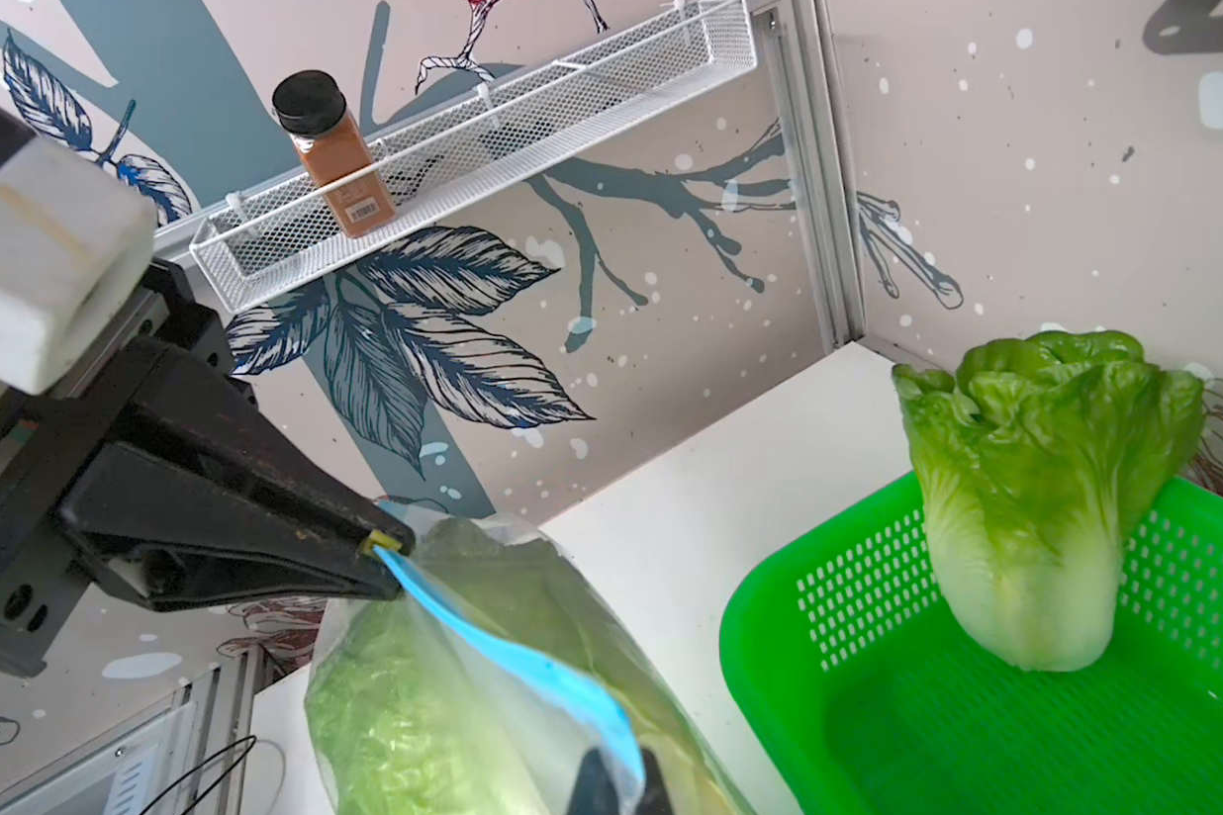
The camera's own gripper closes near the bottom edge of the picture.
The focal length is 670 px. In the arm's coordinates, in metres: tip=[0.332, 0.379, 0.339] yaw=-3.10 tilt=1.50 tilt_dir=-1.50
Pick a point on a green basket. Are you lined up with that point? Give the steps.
Green basket: at (1202, 792)
Spot straight below the gripper: below the picture
Offset right in the picture ≈ 0.217 m
Offset up in the picture ≈ 0.140 m
Picture right, in the arm's axes = (cos(yaw), sin(yaw)) = (cos(-3.10), sin(-3.10)) = (-0.999, -0.042)
Picture up, in the arm's axes = (-sin(yaw), cos(yaw)) = (0.042, -0.999)
Move = offset right × picture right + offset up × picture up = 0.217 × (-0.999, -0.042) + 0.140 × (0.042, -0.999) = (-0.211, -0.149) m
Goal = tip + move = (0.332, 0.379) + (-0.211, -0.149) = (0.121, 0.230) m
Length of the move = √((-0.211)² + (-0.149)²) = 0.258 m
Lined up (within 0.02 m)? 0.258 ≥ 0.02, so no
